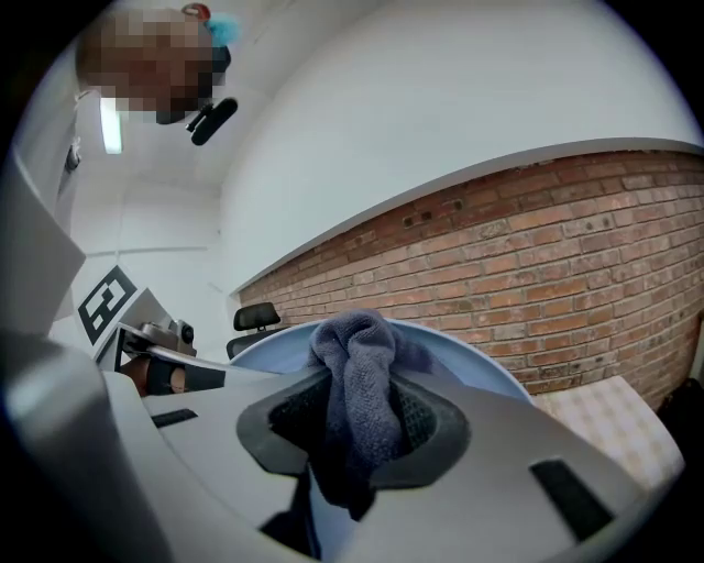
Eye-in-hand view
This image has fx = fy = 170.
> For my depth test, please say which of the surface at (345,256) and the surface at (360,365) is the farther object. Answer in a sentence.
In this photo, of the surface at (345,256) and the surface at (360,365), the more distant one is the surface at (345,256).
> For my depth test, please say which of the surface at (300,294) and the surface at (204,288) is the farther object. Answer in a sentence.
In this photo, of the surface at (300,294) and the surface at (204,288), the more distant one is the surface at (204,288).
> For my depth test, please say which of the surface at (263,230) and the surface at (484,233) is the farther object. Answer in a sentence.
In this photo, of the surface at (263,230) and the surface at (484,233), the more distant one is the surface at (263,230).
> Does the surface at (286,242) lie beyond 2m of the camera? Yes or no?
no
